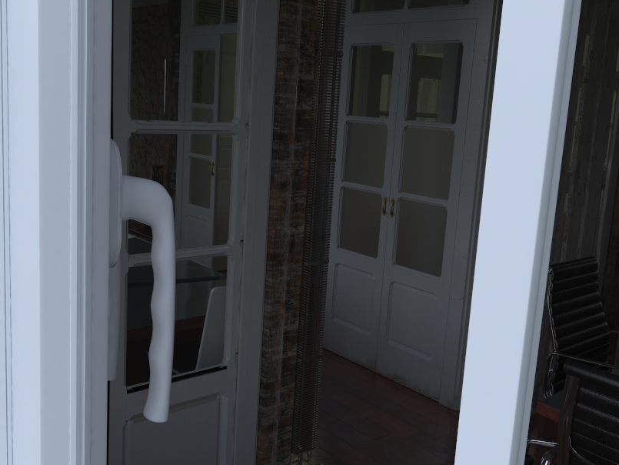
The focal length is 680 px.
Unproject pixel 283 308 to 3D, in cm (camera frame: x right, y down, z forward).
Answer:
(-10, 29, 261)

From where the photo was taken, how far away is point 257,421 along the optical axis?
105 inches

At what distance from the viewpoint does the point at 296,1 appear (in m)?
2.38

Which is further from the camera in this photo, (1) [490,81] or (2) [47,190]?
(1) [490,81]

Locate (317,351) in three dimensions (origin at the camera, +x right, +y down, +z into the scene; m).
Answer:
(0.03, 0.47, 2.74)

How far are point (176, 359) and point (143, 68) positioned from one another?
100 centimetres

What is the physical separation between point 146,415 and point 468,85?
3.47 m

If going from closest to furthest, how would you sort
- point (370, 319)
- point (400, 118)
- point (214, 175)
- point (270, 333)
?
1. point (214, 175)
2. point (270, 333)
3. point (400, 118)
4. point (370, 319)

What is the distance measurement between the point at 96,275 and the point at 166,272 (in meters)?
0.09

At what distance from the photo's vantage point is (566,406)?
1996mm

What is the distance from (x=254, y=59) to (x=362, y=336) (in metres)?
2.56

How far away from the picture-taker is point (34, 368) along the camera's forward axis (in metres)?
0.40

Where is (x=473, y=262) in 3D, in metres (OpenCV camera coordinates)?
(0.90, 0.16, 3.80)

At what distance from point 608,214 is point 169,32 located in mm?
3047

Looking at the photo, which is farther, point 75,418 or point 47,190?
point 75,418

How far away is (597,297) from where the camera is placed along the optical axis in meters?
3.41

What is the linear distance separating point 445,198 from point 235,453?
6.45 feet

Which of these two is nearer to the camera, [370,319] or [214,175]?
[214,175]

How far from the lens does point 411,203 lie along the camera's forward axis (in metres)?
4.10

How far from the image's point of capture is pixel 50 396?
1.30 ft

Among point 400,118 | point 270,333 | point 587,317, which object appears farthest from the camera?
point 400,118

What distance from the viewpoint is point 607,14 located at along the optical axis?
3.72m

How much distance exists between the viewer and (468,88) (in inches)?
146
